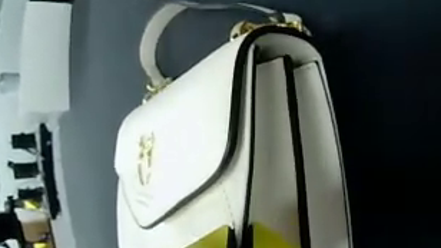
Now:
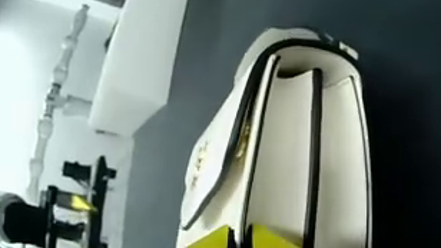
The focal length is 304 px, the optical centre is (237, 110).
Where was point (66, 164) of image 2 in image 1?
[13, 137]
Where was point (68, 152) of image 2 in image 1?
[12, 126]
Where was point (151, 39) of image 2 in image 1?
[47, 59]
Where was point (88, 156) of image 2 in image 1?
[29, 125]
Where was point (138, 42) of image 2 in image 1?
[38, 65]
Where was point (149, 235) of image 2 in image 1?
[80, 208]
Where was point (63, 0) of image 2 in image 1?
out of view
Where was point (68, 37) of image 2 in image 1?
out of view
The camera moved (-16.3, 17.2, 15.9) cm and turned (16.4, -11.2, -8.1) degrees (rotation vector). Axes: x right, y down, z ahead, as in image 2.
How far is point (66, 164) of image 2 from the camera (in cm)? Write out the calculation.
Match in image 1: (13, 137)
Lens distortion: too large to triangulate
Depth by eye ≈ 191.1 cm
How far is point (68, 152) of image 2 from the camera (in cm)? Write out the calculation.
Match in image 1: (12, 126)
Lens distortion: too large to triangulate
Depth by eye ≈ 262.7 cm
